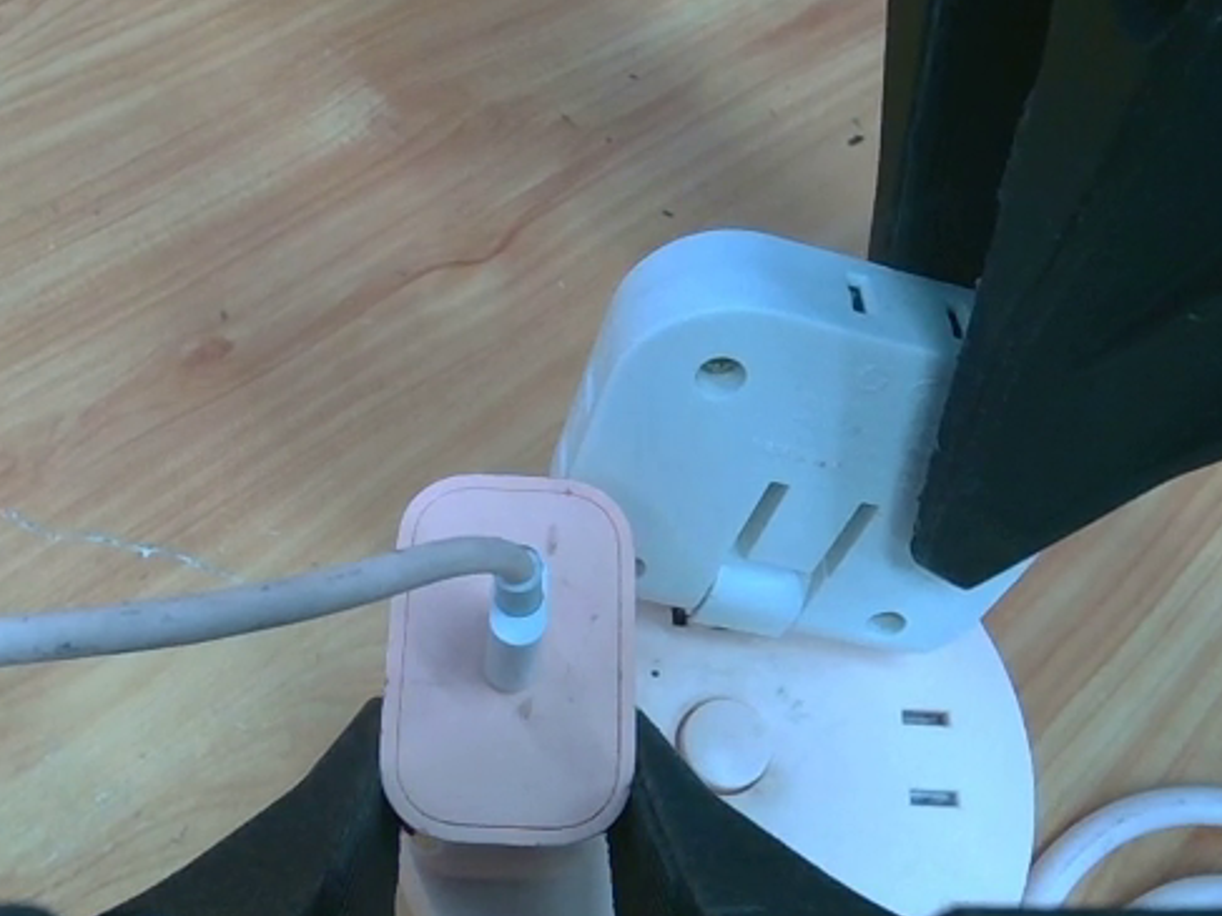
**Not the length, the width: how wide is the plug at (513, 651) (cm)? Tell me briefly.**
In reality, the plug at (513, 651) is 2.6 centimetres wide.

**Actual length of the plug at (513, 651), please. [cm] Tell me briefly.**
The maximum extent of the plug at (513, 651) is roughly 4.1 centimetres.

